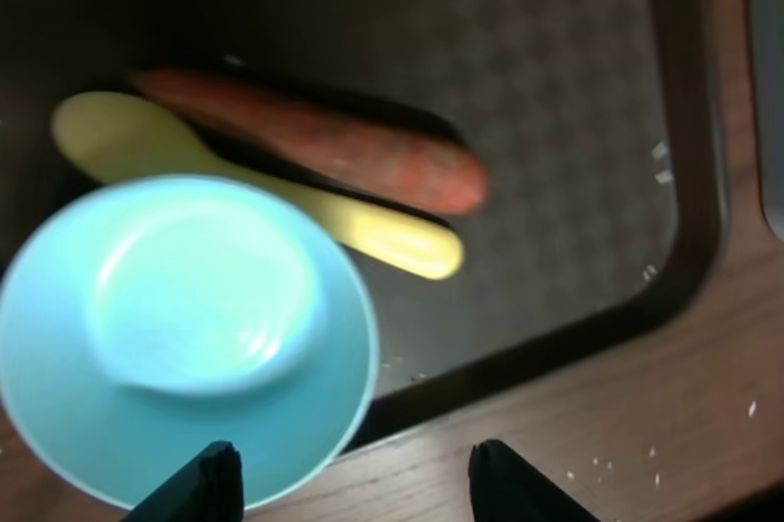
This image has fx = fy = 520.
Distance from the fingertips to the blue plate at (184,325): 133 millimeters.
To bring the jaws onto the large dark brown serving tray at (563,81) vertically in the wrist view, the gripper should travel 56 millimeters up.
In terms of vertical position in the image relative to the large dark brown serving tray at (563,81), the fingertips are further down.
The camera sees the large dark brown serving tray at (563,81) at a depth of 206 millimeters.
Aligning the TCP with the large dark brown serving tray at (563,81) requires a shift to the right.
